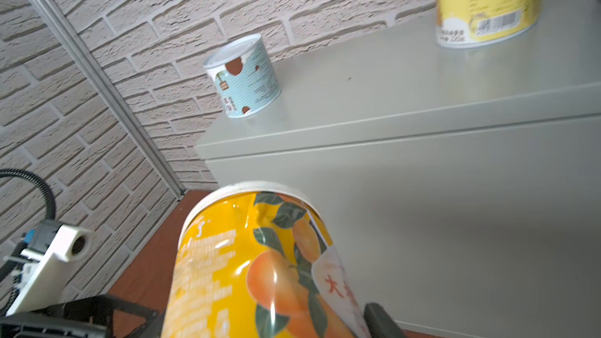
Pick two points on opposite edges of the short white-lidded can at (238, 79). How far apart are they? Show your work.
True size ≈ 6.7 cm
Edge pixels: (216, 90), (271, 64)
Size in pixels = √((271 - 216)² + (90 - 64)²) = 61 px
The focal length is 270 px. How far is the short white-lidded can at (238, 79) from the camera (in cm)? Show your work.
Distance from the camera = focal length × true size / size in pixels = 270 × 6.7 / 61 = 29.7 cm
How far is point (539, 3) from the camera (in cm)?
21.3
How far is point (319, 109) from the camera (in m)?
0.254
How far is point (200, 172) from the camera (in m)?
0.909
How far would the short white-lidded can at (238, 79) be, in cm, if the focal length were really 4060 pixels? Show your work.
Distance from the camera = focal length × true size / size in pixels = 4060 × 6.7 / 61 = 445.9 cm
